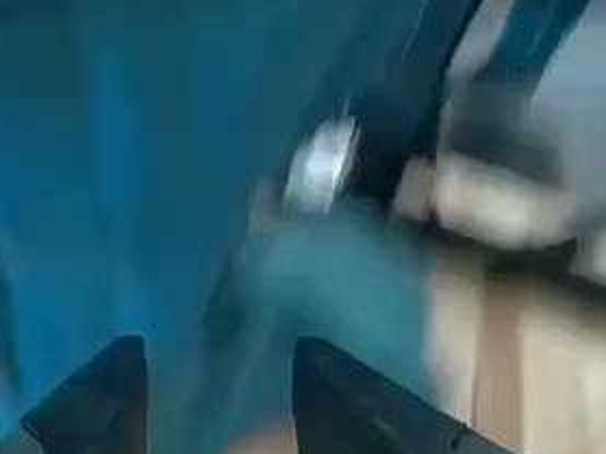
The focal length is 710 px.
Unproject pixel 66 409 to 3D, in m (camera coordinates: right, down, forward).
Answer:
(-0.026, 0.020, 0.073)

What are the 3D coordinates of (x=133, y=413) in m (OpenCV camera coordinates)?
(-0.020, 0.022, 0.080)

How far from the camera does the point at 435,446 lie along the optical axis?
73 mm

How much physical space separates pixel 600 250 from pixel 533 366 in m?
0.202

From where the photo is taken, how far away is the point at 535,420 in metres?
0.609

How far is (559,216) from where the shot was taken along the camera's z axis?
2.704 feet

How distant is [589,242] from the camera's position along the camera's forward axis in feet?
2.642

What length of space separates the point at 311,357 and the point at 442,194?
0.725 m

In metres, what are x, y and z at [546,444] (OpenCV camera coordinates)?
(0.187, 0.172, 0.593)

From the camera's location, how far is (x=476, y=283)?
28.68 inches

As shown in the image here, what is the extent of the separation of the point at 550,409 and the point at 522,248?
19.5 centimetres

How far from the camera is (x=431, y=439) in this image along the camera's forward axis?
2.94 inches

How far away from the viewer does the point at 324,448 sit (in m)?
0.091

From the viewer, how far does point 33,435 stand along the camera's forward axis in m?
0.067

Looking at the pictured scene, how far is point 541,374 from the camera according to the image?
25.69 inches
